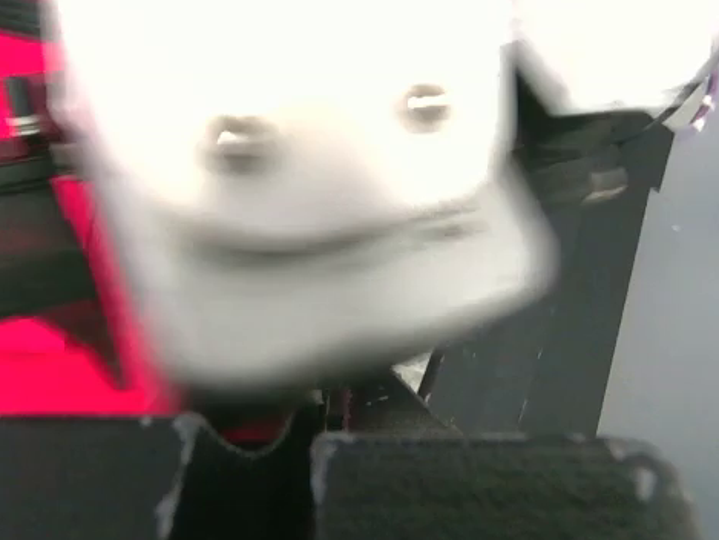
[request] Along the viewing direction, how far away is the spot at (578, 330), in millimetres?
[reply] ~414 mm
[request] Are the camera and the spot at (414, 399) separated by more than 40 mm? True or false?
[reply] True
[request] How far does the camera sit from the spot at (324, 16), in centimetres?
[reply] ~6.3 cm
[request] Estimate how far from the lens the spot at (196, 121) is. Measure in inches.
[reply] ~2.5 in
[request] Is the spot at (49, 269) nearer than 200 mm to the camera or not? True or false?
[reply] True
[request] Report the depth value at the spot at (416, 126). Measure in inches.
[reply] ~2.5 in
